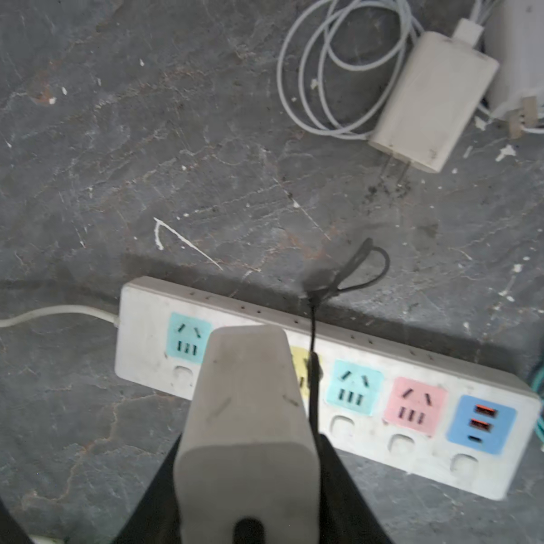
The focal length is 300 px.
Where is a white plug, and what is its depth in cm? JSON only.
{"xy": [449, 72], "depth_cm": 17.4}
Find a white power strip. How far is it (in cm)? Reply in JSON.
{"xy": [434, 414], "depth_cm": 20.6}
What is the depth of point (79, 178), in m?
0.26
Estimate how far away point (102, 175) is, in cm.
25.8
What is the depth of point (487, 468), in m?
0.20
